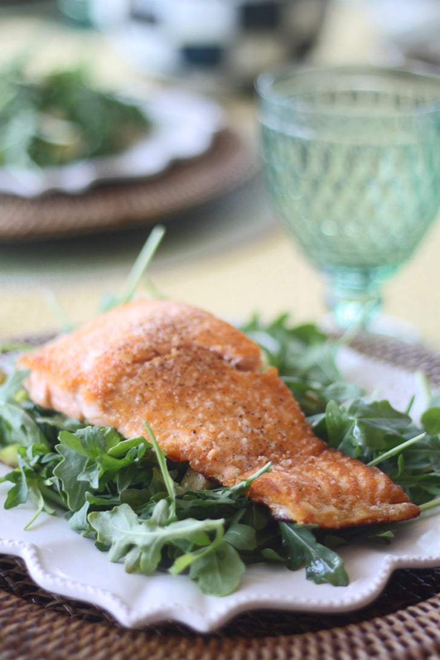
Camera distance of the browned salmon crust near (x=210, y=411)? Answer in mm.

The camera is 491mm from the browned salmon crust near (x=210, y=411).

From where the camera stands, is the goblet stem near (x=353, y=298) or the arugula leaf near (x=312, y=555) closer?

The arugula leaf, by the look of it.

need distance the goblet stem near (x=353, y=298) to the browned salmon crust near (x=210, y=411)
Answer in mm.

They're about 245mm apart.

